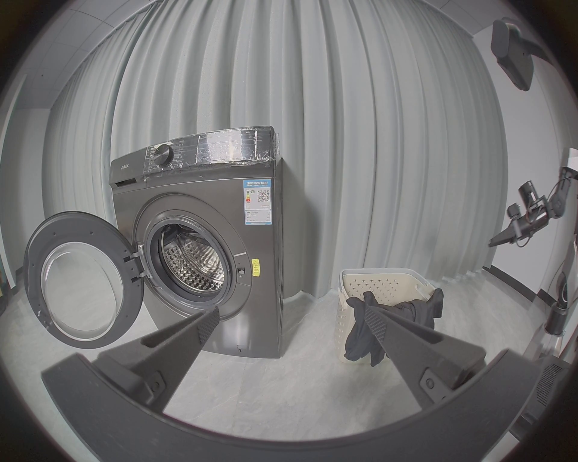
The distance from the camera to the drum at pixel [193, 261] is 65.0 centimetres.
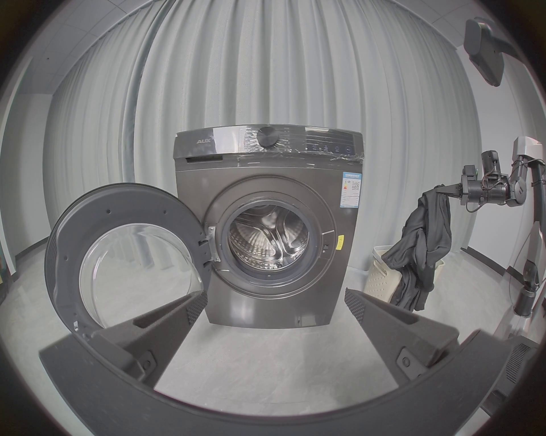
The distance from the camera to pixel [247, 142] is 38.1 centimetres.
